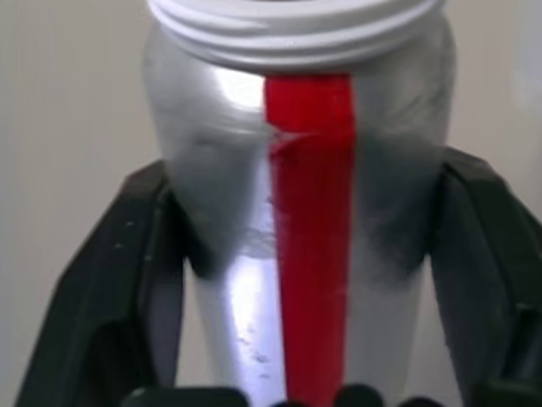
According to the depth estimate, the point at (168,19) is 8.0 centimetres from the camera.
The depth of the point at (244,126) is 8.0 centimetres.
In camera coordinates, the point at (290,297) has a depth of 9.9 centimetres.
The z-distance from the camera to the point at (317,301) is 9.9 centimetres.
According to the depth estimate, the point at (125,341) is 8.1 centimetres from the camera.
